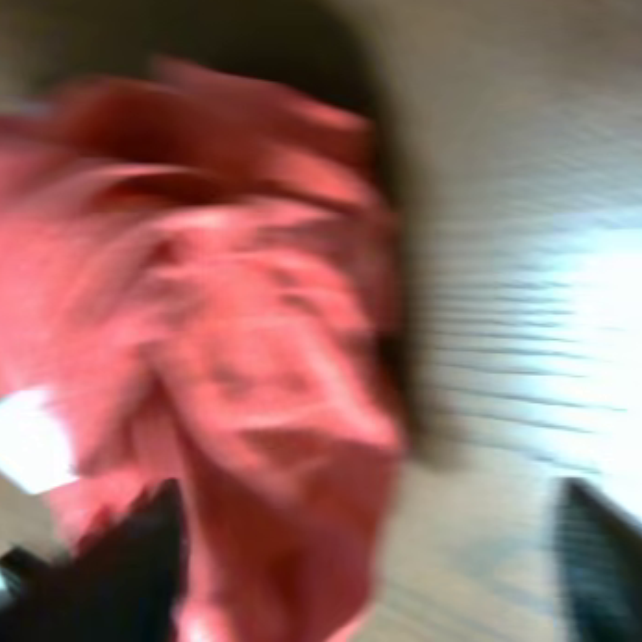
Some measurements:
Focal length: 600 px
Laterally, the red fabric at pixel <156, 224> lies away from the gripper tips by 5 cm left.
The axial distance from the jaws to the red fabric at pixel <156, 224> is 6 cm.
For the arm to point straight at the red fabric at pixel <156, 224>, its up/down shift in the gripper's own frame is 3 cm up.
